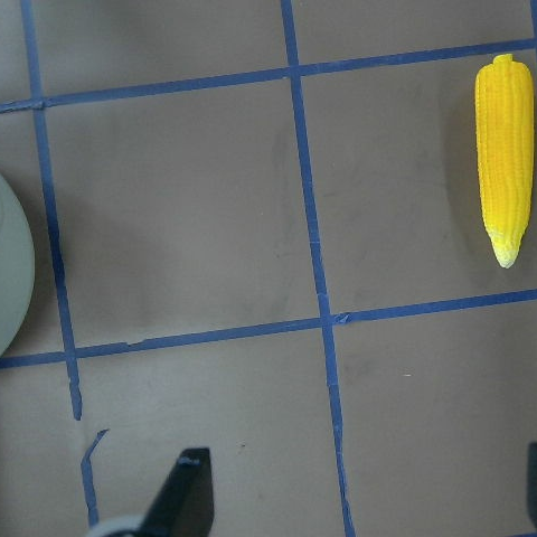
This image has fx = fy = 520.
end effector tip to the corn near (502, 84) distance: 387 mm.
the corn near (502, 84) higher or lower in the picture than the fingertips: Higher.
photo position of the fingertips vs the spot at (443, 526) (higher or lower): Higher.
